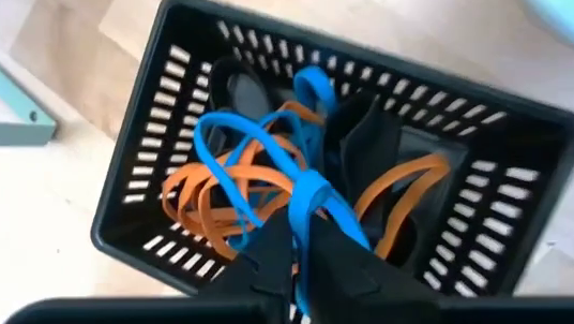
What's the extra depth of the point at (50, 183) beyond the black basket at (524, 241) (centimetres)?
about 9.1 cm

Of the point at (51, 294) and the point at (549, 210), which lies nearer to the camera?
the point at (549, 210)

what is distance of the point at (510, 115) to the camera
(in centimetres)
about 12.1 cm

